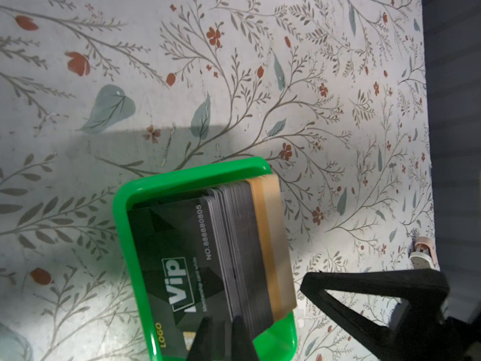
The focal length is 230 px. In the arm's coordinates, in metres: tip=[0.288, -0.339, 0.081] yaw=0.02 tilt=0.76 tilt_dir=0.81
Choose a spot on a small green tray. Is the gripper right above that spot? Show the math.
Small green tray: pixel (274, 343)
Spot straight below the gripper: (178, 301)
Gap right in the picture ≈ 0.072 m
Gap up in the picture ≈ -0.041 m
Picture right, in the arm's axes = (cos(yaw), sin(yaw)) = (cos(0.02), sin(0.02)) = (1.000, 0.020)
Picture up, in the arm's axes = (-sin(yaw), cos(yaw)) = (-0.020, 1.000)
Move = gap right × picture right + gap up × picture up = 0.072 × (1.000, 0.020) + (-0.041) × (-0.020, 1.000) = (0.073, -0.040) m
New position = tip + move = (0.288, -0.339) + (0.073, -0.040) = (0.361, -0.379) m
Distance to move = √(0.073² + (-0.040)²) = 0.083 m
Lined up (within 0.02 m)? 0.083 ≥ 0.02, so no
